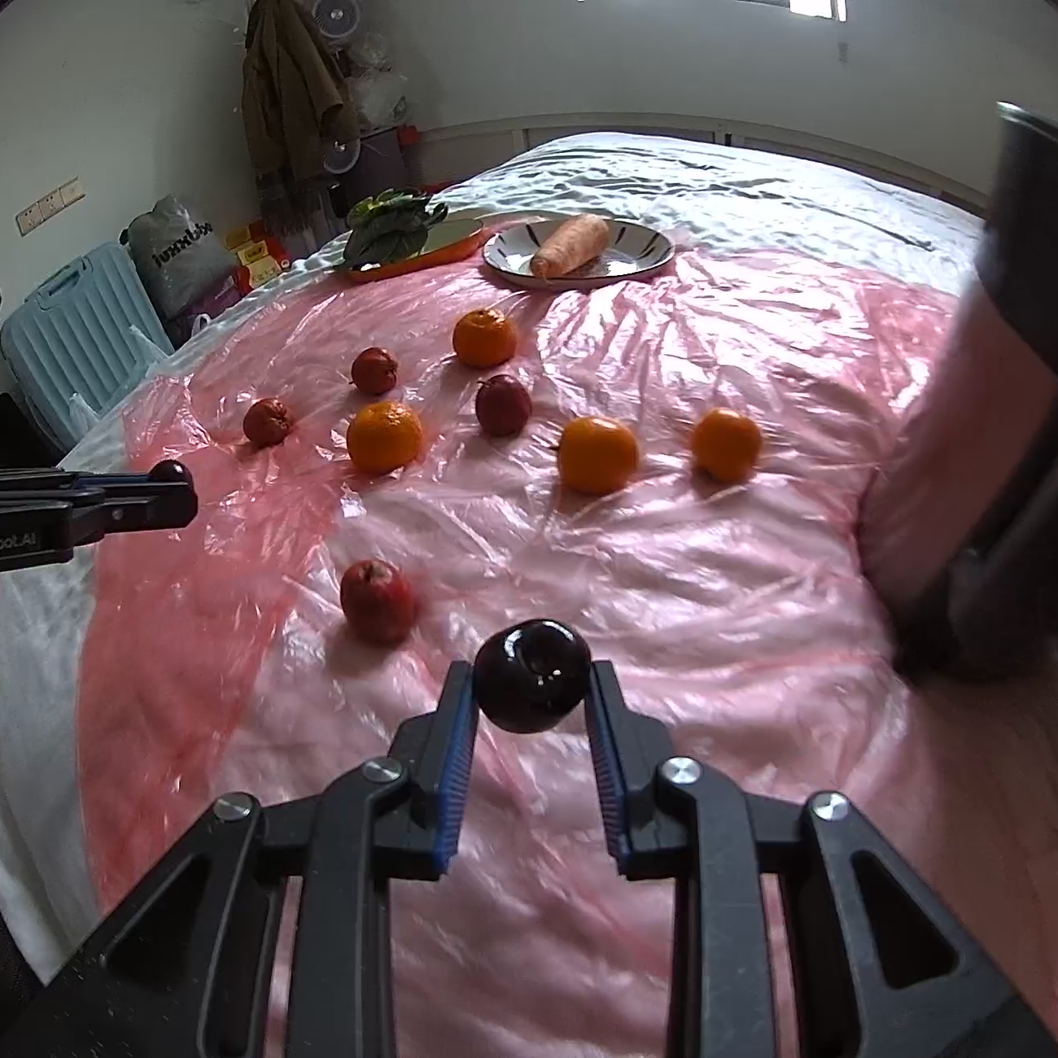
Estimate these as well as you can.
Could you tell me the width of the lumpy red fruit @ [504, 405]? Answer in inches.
1.2in
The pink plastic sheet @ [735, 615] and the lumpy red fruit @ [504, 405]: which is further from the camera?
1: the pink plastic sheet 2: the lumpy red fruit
2: the lumpy red fruit
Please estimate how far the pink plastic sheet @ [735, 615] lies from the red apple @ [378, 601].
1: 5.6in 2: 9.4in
1: 5.6in
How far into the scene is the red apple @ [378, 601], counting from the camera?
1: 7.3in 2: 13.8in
1: 7.3in
